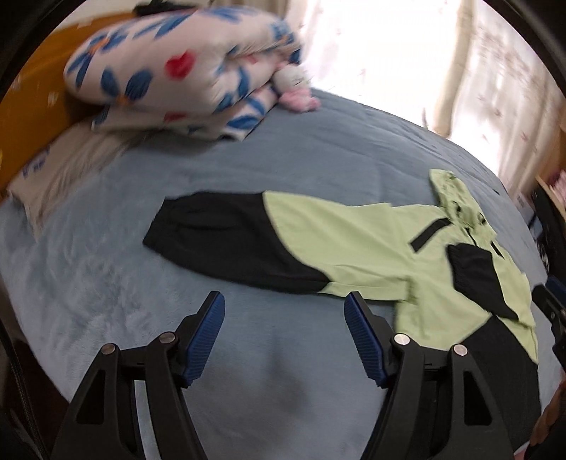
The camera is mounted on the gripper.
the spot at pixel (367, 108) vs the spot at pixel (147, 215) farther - the spot at pixel (367, 108)
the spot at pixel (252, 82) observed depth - 45 cm
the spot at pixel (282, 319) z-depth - 24 cm
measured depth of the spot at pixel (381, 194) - 45 cm
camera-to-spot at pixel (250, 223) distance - 33 cm
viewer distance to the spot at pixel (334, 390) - 20 cm
